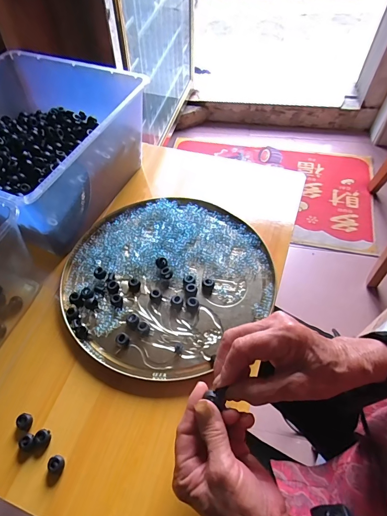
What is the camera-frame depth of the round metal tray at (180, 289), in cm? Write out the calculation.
Edge pixels: (59, 290), (276, 290)
True size across the line of sight ~ 31.3 cm
Size in pixels = 276 - 59 = 217 px
Focal length ~ 330 px
Depth = focal length * true size / size in pixels = 330 * 31.3 / 217 = 47.6 cm
